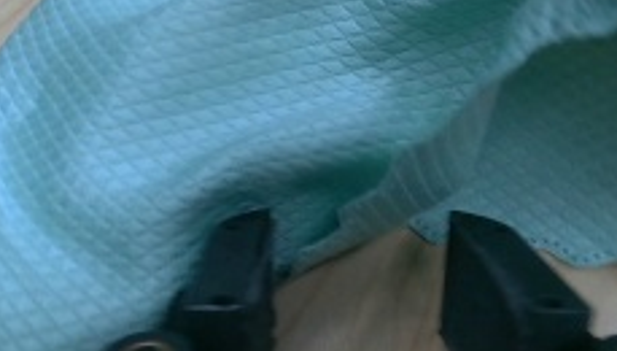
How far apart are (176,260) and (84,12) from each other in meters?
0.042

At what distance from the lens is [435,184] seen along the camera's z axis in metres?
0.084

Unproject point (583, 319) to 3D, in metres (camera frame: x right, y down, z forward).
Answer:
(0.032, 0.017, 0.067)

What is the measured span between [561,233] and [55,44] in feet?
0.286

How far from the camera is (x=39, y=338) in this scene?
0.074 meters

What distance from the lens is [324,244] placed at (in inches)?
3.67

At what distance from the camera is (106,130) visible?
82 millimetres

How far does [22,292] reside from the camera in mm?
75

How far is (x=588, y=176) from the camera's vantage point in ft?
0.310

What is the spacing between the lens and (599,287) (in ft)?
0.324

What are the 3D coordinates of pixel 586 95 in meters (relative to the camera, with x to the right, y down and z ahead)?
(0.041, -0.012, 0.089)

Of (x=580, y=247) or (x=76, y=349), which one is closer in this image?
(x=76, y=349)

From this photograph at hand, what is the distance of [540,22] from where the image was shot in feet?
0.236

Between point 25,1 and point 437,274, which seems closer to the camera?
point 437,274

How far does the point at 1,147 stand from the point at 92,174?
0.058 feet

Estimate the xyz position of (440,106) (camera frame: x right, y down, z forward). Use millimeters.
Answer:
(19, -10, 85)

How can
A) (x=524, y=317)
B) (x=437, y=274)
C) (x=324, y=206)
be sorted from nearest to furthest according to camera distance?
1. (x=524, y=317)
2. (x=324, y=206)
3. (x=437, y=274)

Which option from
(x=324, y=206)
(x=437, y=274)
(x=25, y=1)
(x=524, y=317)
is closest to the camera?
(x=524, y=317)

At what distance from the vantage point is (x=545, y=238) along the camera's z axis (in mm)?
99

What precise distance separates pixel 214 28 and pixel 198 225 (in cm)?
2.8
